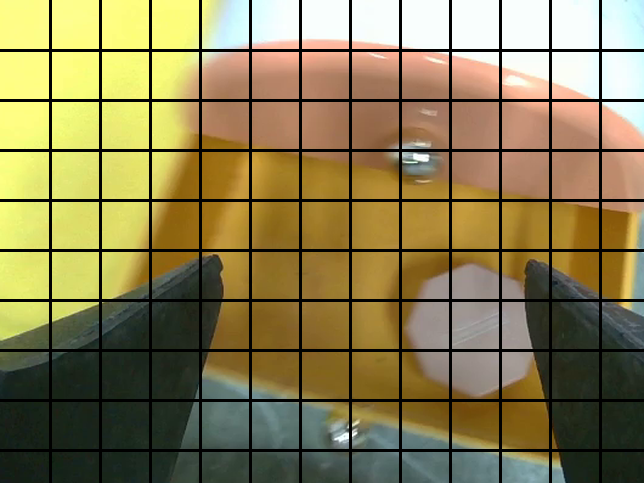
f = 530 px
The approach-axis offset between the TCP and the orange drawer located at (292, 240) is 3.9 inches.
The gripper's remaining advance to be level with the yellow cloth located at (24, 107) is 7.1 inches.
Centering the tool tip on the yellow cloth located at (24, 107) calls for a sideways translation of 9.2 inches left.
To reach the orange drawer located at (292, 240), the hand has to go left.
